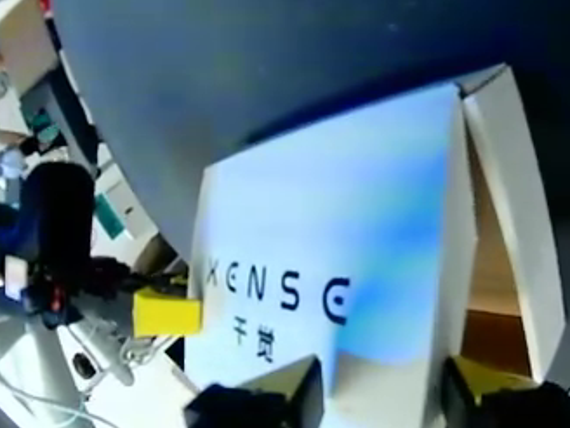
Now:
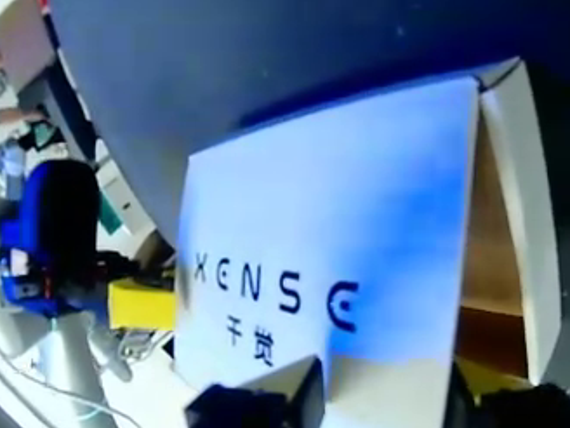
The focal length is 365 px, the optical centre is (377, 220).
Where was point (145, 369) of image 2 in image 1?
[146, 372]
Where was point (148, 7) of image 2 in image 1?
[150, 14]
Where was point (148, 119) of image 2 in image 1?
[151, 123]
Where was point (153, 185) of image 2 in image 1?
[159, 190]
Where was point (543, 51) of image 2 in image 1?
[531, 52]
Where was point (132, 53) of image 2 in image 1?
[135, 58]
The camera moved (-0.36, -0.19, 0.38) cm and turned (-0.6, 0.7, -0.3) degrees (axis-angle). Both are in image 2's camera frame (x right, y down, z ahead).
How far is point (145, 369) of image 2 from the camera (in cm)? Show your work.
Same point in image 1: (146, 372)
Lens distortion: too large to triangulate
Depth by eye: about 261.0 cm
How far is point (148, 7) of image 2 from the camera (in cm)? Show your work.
Same point in image 1: (150, 14)
Lens distortion: too large to triangulate
Depth by eye: about 21.1 cm
